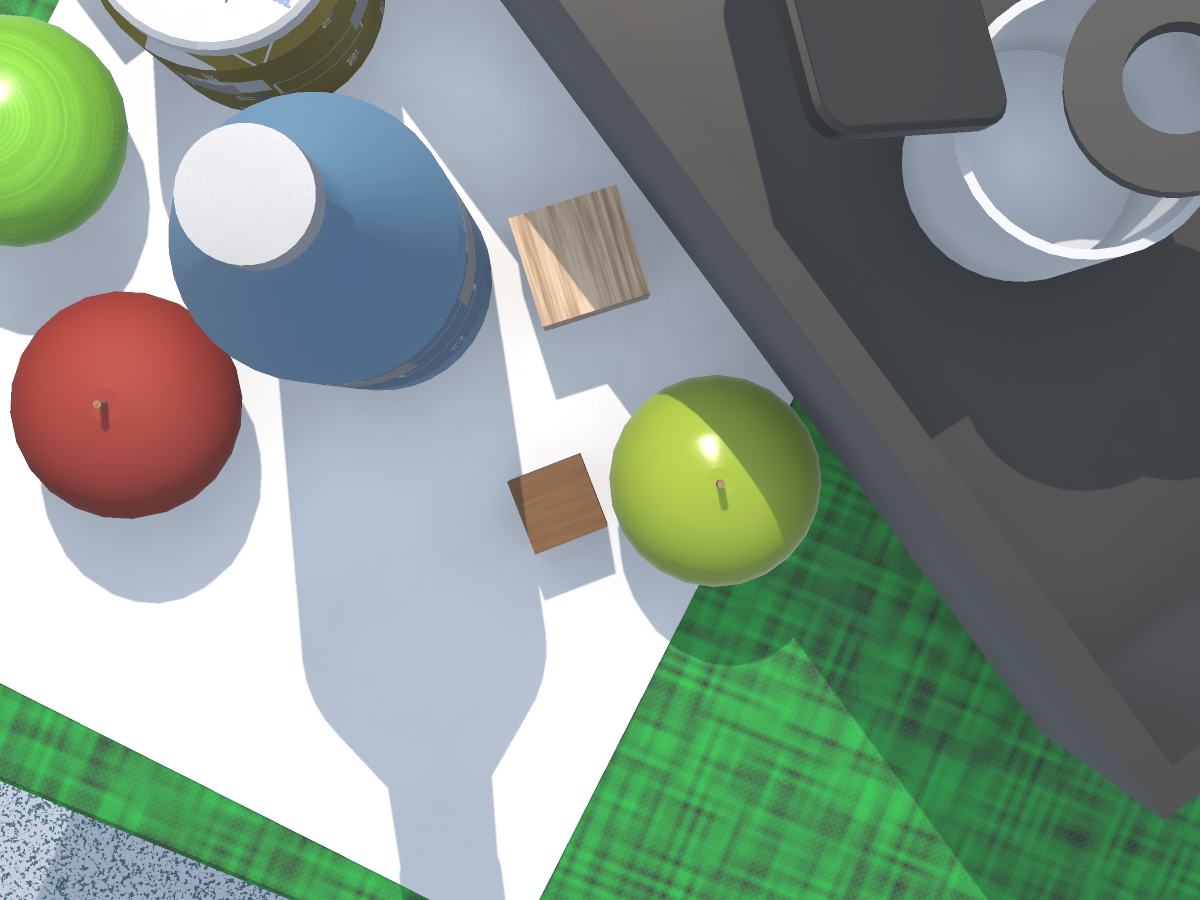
How far into the scene is the spot at pixel (1077,598), counting from the camera? Use a full sentence.
Answer: Along the camera's viewing axis, the spot at pixel (1077,598) is 776 mm out.
Is the bottle at (327,245) farther from the camera than the spot at pixel (172,774), or is it the other way around? Use a full sentence.
Answer: Depth comparison of the bottle at (327,245) and the spot at pixel (172,774): the farther is the spot at pixel (172,774).
Depth reading at the spot at pixel (1087,741)? Use a full sentence.
Answer: Looking through the camera, the spot at pixel (1087,741) is about 655 mm away.
For the log: distance between the block at (557,503) and the bottle at (327,245)? Use a full sentence.
Answer: As the crow flies, the block at (557,503) to the bottle at (327,245) is 250 mm.
Say the depth of the spot at pixel (1083,430). Use a full sentence.
Answer: The depth at the spot at pixel (1083,430) is 775 mm.
How far away does the block at (557,503) sit from the point where this was shot? Tell me briefly.
Answer: The depth of the block at (557,503) is 753 mm.
The spot at pixel (1087,741) is how far from the spot at pixel (667,491)? Use a full sentence.
Answer: The real-world distance between the spot at pixel (667,491) and the spot at pixel (1087,741) is approximately 153 mm.
